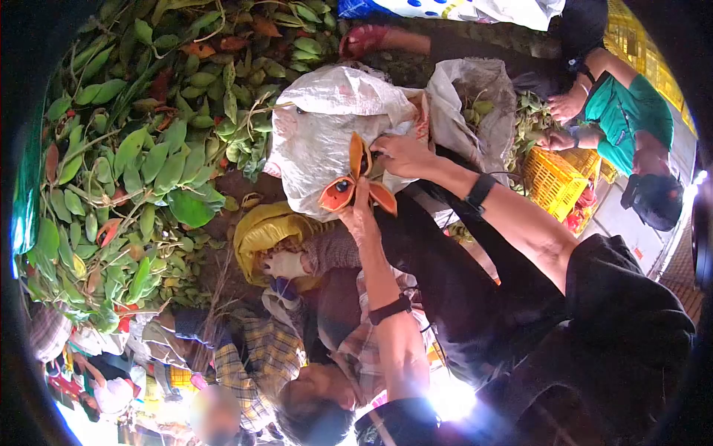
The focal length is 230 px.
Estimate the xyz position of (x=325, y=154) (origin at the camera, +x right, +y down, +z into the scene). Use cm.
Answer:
(-7.3, -15.5, 42.4)

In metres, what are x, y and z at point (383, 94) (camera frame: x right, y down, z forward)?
(0.037, -0.248, 0.352)

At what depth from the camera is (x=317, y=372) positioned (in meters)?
0.47

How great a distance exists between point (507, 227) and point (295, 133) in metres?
0.43

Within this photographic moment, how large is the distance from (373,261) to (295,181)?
23.0 cm

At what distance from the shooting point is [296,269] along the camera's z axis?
641 mm

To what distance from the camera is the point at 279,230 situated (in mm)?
628

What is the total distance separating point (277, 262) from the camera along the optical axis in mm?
671

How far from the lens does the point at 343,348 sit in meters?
0.49

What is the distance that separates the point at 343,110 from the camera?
384 millimetres

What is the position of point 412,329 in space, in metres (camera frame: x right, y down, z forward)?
(0.079, 0.153, 0.337)

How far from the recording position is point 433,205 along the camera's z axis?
2.010 feet

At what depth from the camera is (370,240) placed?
37.7 cm

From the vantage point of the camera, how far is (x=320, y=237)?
649 mm

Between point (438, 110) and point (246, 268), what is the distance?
2.730ft
